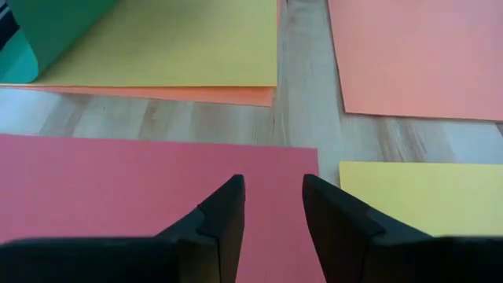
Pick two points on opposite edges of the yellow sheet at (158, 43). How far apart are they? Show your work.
True span ≈ 22.6 cm
Edges: (77, 43), (276, 43)
Apparent span = 276 - 77 = 199 px
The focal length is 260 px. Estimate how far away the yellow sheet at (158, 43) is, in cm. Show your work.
Distance = focal length * true span / apparent span = 260 * 22.6 / 199 = 29.5 cm
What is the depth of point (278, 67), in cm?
26.0
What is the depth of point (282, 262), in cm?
16.3
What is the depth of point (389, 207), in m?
0.180
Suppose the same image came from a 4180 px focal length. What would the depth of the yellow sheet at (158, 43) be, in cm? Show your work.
Distance = focal length * true span / apparent span = 4180 * 22.6 / 199 = 474.7 cm
